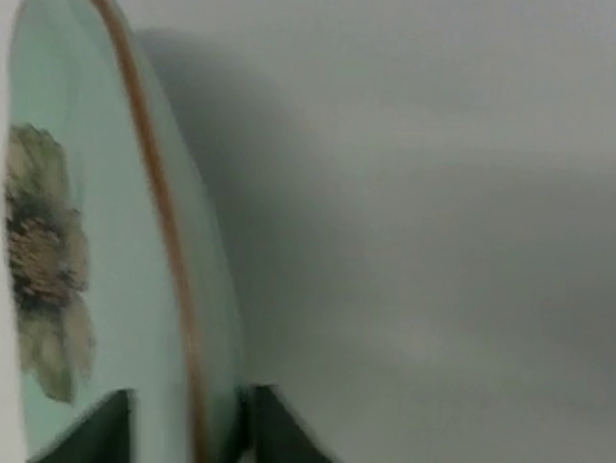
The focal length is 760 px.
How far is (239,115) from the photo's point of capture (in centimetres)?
21.4

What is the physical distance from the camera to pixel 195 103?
0.224 m

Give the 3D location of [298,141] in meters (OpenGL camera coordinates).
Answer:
(-0.003, 0.023, -0.204)

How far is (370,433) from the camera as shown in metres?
0.195

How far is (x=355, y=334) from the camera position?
196 millimetres

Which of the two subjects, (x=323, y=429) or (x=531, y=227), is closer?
(x=531, y=227)

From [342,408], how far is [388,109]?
7.7cm

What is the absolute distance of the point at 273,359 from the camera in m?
0.212

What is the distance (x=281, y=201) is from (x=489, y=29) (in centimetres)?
6.8

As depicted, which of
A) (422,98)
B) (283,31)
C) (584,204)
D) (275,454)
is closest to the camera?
(275,454)

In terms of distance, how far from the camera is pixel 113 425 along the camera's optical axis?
116 mm

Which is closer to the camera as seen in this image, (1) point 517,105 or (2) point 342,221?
(1) point 517,105

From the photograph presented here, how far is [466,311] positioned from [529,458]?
36mm

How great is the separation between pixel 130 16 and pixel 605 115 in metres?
0.147

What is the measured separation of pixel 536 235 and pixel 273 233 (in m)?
0.071

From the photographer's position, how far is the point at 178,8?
0.227 m

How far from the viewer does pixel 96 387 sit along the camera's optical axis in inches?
8.00

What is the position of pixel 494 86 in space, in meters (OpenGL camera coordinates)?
(0.040, 0.031, -0.172)

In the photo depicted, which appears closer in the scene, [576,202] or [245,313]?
[576,202]

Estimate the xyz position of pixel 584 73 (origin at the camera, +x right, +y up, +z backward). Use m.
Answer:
(0.055, 0.031, -0.161)

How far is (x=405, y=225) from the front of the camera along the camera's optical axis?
7.33 inches

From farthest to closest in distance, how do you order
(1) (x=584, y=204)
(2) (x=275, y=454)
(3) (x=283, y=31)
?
(3) (x=283, y=31) > (1) (x=584, y=204) > (2) (x=275, y=454)

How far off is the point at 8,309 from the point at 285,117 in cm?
15.9
